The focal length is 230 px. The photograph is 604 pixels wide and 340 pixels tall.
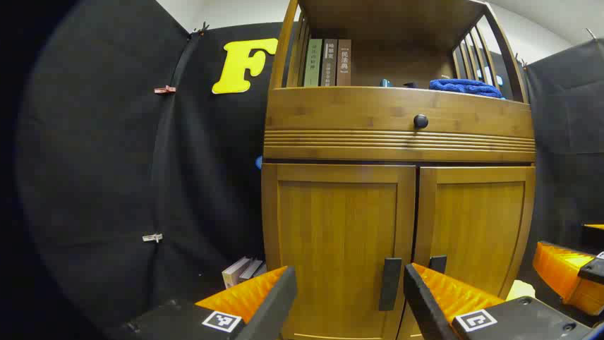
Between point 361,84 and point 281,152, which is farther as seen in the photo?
point 361,84

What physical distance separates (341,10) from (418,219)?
74.0 cm

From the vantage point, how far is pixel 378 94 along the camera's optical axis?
37.8 cm

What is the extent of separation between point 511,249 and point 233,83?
1.149 m

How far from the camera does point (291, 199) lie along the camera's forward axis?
1.345 feet

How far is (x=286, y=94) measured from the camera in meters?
0.421

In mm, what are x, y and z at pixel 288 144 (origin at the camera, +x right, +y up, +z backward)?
(-25, 52, -408)

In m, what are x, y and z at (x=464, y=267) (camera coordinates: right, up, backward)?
(0.313, -0.236, -0.329)

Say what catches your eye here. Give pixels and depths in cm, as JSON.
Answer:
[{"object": "round black knob", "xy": [420, 120], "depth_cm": 33.7}, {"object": "dark vertical handle", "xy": [390, 283], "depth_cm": 34.3}, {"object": "bamboo shoe cabinet", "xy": [399, 137], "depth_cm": 36.2}, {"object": "blue cloth", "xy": [466, 87], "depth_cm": 39.7}]

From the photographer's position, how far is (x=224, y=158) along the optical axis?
898 millimetres

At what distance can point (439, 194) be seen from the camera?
1.140 feet

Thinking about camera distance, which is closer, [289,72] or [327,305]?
[327,305]

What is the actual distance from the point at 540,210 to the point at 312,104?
1188 mm

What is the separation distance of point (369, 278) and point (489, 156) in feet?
1.167

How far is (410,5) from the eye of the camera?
0.461 metres

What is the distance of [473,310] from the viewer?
6.3 centimetres

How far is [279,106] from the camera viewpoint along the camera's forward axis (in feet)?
1.379

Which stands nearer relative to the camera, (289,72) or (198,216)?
(289,72)
